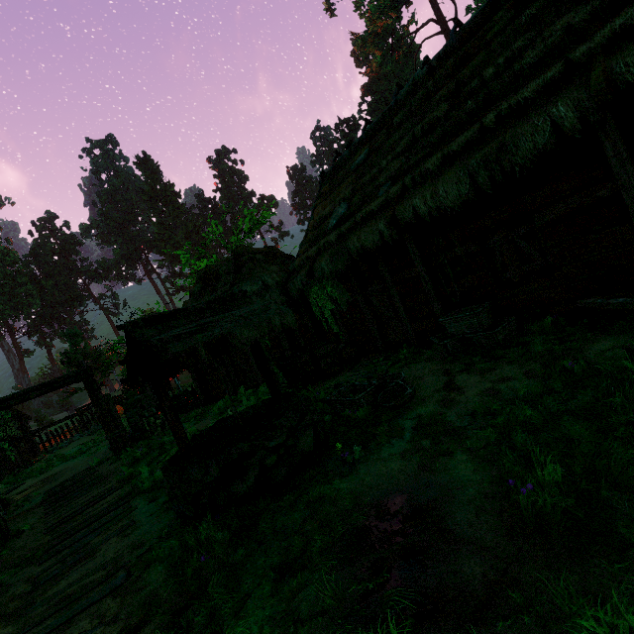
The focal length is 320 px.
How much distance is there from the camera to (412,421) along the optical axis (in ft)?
15.6

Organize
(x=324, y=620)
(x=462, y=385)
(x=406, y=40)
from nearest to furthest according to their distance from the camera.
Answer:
(x=324, y=620) < (x=462, y=385) < (x=406, y=40)

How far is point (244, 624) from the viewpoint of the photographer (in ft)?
7.85

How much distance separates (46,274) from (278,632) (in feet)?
198

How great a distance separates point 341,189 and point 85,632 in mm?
12325

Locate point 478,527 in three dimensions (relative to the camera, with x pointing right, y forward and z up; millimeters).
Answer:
(1289, 2523, -1676)

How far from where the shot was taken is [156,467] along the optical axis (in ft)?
25.9

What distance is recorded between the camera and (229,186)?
5859 centimetres

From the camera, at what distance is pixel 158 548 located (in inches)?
164

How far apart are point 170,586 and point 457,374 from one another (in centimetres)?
514

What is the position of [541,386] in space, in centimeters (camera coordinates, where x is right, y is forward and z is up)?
(286, 404, -89)

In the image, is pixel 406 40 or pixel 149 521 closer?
pixel 149 521

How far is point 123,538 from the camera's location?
509 cm

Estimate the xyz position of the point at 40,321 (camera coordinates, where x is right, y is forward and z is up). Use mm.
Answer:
(-40287, 46125, -649)

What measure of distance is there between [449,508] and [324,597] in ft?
4.29

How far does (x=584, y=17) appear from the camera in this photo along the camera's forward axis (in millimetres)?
5223

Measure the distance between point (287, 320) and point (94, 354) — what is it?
34082 mm

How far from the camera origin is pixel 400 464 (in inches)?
150

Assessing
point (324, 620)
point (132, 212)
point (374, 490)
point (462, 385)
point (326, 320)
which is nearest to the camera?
point (324, 620)

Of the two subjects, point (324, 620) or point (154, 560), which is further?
point (154, 560)

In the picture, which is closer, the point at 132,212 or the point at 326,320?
the point at 326,320

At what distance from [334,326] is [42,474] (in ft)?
51.6

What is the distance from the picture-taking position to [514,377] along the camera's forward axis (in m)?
4.79
